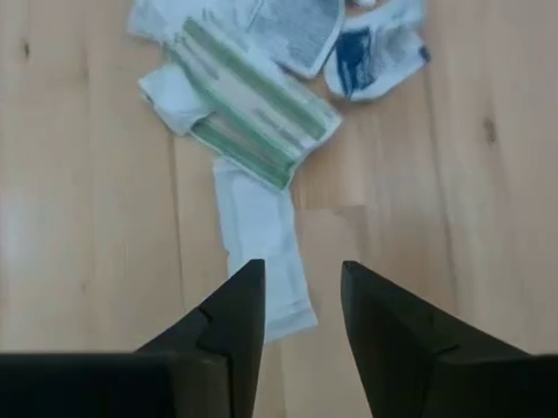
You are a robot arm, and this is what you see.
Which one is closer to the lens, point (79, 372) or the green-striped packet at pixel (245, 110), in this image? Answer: Point (79, 372).
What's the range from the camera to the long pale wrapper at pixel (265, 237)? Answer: 17.2 cm.
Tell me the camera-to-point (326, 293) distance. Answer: 16.9 cm.
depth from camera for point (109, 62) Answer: 18.8 cm.
